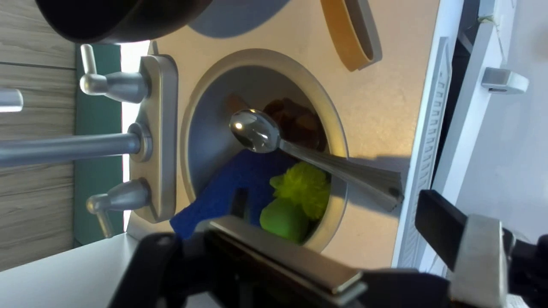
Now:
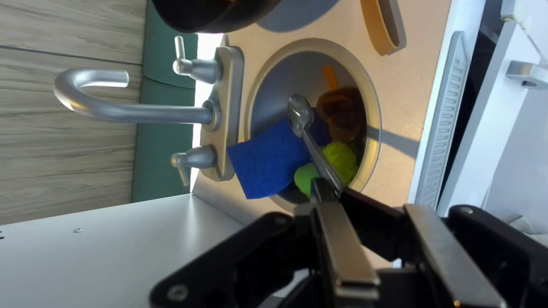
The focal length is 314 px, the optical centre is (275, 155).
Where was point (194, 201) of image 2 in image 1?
[129, 243]
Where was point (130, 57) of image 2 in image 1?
[61, 61]
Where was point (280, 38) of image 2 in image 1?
[219, 46]
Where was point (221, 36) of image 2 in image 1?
[148, 42]
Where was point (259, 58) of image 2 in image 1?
[194, 72]
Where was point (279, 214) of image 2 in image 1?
on the gripper
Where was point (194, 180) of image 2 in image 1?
[127, 219]
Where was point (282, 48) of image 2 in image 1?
[223, 58]
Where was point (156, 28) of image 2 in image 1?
hidden
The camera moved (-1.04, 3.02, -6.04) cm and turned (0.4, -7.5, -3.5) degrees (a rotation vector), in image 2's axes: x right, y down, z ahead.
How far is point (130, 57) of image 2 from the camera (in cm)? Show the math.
In image 1: (61, 61)
Lens distortion: small
Without the rotation = (61, 61) rotated by (-0.4, 7.5, 3.5) degrees = (122, 59)
Shift in x = 122 - 130 = -8 px, too small to triangulate
Depth: about 142.8 cm
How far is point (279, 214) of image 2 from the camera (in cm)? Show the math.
In image 1: it moves with the camera, so can't triangulate
Depth: about 11.9 cm
